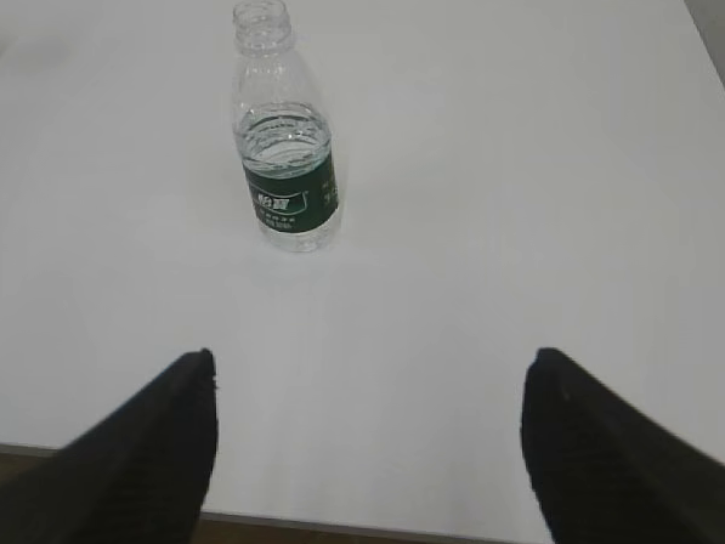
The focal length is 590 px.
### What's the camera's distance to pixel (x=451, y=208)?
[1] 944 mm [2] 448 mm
[2] 448 mm

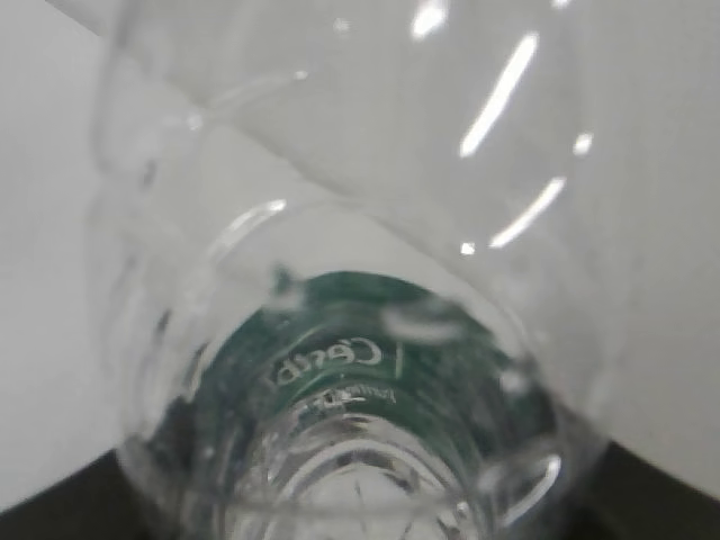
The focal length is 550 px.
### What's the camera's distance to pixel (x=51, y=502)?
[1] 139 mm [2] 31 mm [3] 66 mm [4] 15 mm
[3] 66 mm

